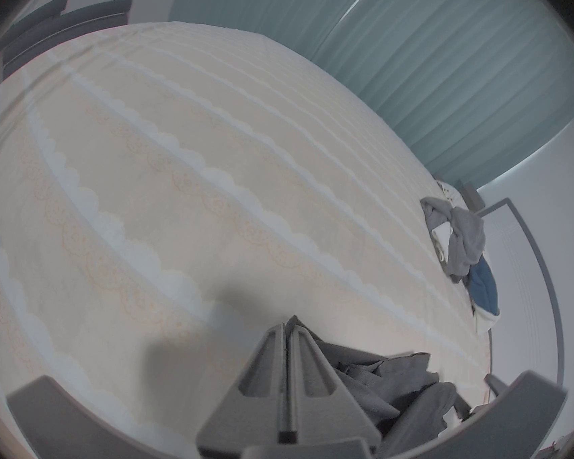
* **closest between pixel <426, 115> and pixel <388, 241>:** pixel <388, 241>
* **further back: pixel <249, 197> or pixel <168, 257>:** pixel <249, 197>
* **pixel <247, 201> or pixel <254, 272> farther away:** pixel <247, 201>
* **pixel <229, 200> camera depth:** 124 millimetres
